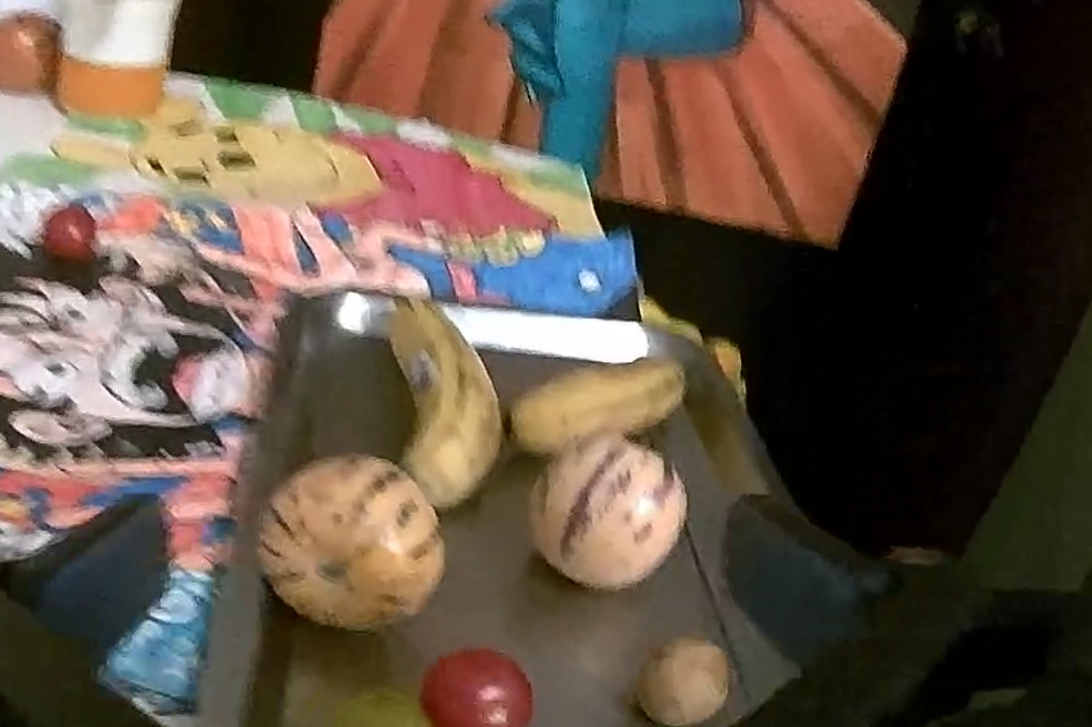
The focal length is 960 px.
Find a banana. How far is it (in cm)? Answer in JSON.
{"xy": [455, 441], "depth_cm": 33.3}
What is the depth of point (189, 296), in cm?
44.3
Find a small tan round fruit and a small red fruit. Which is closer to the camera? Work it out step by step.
Small tan round fruit: at (348, 540), depth ≈ 25.1 cm
Small red fruit: at (477, 690), depth ≈ 22.8 cm
Depths: 22.8 < 25.1
Closer: small red fruit
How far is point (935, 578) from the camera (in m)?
0.091
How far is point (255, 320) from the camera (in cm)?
43.7
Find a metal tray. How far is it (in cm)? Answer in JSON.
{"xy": [278, 678], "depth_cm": 24.5}
